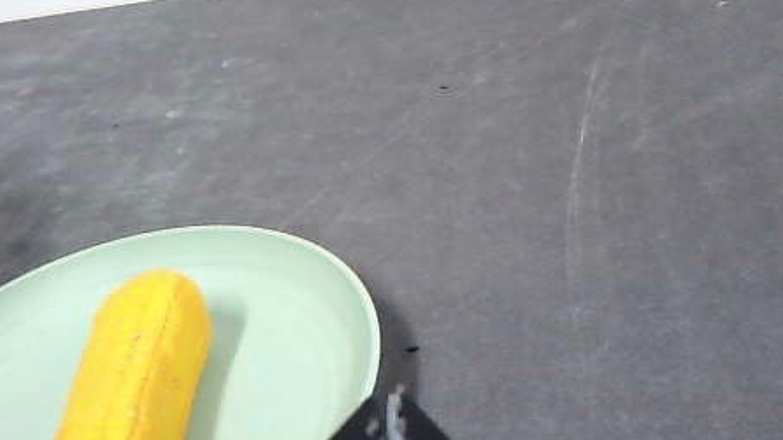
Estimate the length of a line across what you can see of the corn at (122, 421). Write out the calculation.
Real span ≈ 3.9 cm
Edge pixels: (66, 407), (182, 436)
Apparent span = sqrt((182 - 66)^2 + (436 - 407)^2) = 120 px
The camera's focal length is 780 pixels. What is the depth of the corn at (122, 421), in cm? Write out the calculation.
Depth = focal length * real span / apparent span = 780 * 3.9 / 120 = 25.4 cm
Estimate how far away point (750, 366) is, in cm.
27.5
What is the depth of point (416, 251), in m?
0.366
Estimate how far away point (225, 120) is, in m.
0.521
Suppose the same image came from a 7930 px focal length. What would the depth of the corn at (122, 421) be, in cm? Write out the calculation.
Depth = focal length * real span / apparent span = 7930 * 3.9 / 120 = 257.7 cm
